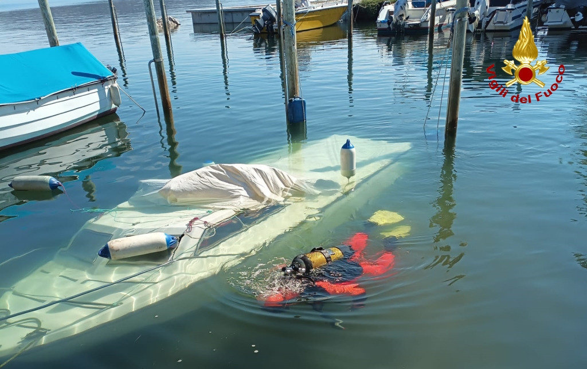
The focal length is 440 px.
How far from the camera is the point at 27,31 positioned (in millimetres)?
44531

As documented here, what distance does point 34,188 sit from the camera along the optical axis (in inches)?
381

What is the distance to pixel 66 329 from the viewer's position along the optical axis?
5.27 meters

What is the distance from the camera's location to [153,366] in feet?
15.8

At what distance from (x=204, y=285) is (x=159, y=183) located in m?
2.89

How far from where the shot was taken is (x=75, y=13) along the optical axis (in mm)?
69312

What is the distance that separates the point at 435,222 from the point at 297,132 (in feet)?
20.5

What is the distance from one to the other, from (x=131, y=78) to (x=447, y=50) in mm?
16528

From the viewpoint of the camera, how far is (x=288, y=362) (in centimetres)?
477

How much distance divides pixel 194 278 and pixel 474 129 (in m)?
9.19

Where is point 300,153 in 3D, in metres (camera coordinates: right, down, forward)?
(0.17, -0.76, 10.68)

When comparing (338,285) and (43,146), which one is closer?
(338,285)

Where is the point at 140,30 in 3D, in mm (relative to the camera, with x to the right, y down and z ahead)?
(-14497, -14606, 41750)

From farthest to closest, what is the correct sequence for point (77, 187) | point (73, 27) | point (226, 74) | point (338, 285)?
point (73, 27)
point (226, 74)
point (77, 187)
point (338, 285)

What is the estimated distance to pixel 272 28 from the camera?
3525 centimetres

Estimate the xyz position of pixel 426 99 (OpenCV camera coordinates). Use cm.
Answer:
(471, -301, 1554)

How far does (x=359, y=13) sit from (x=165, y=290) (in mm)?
40699

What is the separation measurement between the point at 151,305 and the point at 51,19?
14.5 metres

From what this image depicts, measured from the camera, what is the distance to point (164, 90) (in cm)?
1415

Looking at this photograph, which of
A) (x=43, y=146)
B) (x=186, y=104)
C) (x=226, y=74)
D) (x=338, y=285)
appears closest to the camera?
(x=338, y=285)

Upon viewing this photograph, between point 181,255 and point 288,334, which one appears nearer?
point 288,334

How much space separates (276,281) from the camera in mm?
6043

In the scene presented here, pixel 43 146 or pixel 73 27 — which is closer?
pixel 43 146
